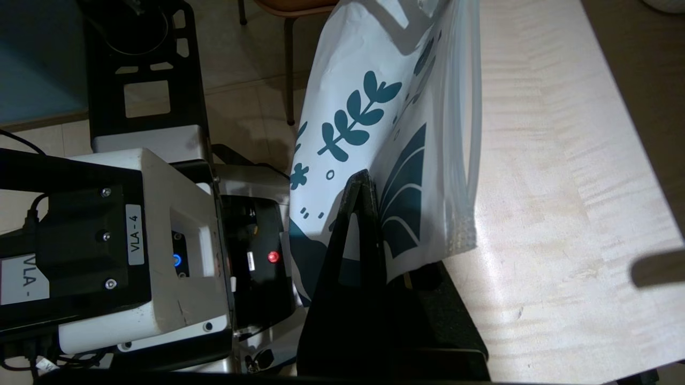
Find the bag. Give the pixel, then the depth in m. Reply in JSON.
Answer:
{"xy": [364, 101], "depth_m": 0.131}

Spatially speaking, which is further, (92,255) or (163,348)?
(163,348)

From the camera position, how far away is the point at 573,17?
0.352m

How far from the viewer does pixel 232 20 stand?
1240 millimetres

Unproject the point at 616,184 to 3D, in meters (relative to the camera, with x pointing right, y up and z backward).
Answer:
(0.250, 0.007, -0.315)

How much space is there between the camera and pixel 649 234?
30.6cm

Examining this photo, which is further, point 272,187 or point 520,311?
point 272,187

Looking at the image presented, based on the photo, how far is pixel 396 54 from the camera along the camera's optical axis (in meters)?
0.128

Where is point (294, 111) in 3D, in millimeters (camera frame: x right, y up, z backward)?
(-166, 268, -1152)

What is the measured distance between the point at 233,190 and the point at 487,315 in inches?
26.03

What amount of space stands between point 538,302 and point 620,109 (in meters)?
0.208

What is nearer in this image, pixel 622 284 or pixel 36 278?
pixel 622 284

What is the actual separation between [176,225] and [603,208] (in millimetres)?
407

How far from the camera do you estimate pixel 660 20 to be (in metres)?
0.360

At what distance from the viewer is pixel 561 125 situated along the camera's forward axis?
1.063 ft

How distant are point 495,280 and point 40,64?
3.714 ft

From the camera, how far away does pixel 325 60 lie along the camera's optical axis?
0.487 ft

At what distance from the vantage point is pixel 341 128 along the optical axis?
0.134 meters
